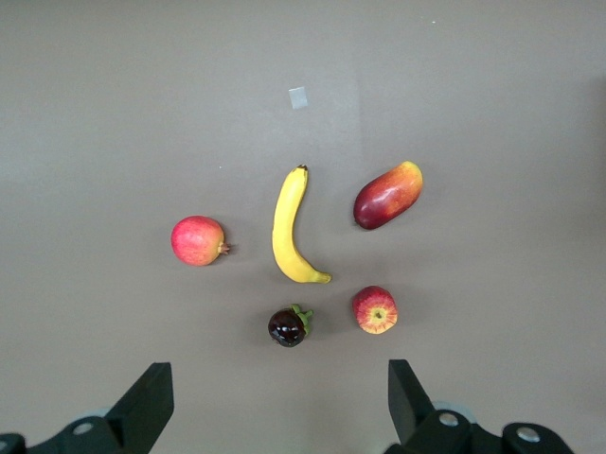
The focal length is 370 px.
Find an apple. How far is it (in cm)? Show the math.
Pixel: (375, 311)
Endpoints: (364, 289), (385, 330)
Span in the image = sqrt((385 - 364)**2 + (330 - 289)**2) = 46 px
Real span ~ 6.9 cm
Distance = focal length * real span / span in the image = 370 * 6.9 / 46 = 55.5 cm
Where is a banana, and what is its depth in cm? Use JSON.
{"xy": [294, 265], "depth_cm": 57.1}
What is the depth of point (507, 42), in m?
0.538
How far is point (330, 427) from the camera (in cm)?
64.6
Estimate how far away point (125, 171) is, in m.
0.588
